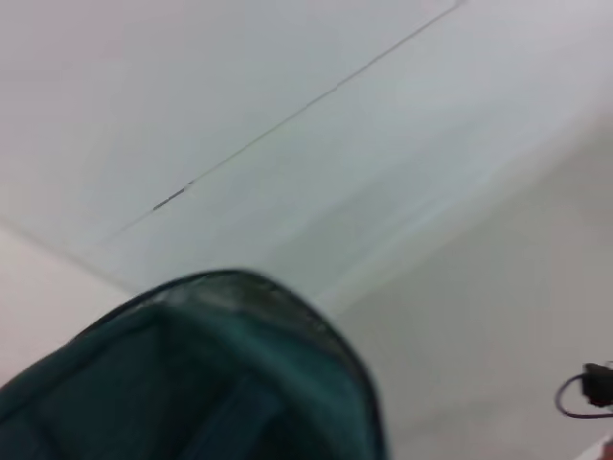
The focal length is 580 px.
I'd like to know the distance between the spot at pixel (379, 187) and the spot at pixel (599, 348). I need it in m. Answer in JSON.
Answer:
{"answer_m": 0.87}
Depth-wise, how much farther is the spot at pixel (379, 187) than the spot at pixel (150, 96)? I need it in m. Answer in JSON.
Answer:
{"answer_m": 0.47}
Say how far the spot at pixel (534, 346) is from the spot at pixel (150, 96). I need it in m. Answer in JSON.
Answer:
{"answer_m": 1.29}
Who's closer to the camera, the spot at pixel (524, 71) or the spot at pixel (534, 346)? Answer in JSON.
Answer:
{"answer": "spot at pixel (524, 71)"}
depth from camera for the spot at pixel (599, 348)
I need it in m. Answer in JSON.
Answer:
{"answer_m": 1.48}
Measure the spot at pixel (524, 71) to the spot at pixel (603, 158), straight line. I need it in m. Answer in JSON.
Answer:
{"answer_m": 0.82}
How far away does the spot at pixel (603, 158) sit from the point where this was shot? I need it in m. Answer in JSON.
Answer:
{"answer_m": 1.58}
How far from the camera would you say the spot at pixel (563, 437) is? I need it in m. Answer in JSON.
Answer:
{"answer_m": 1.44}
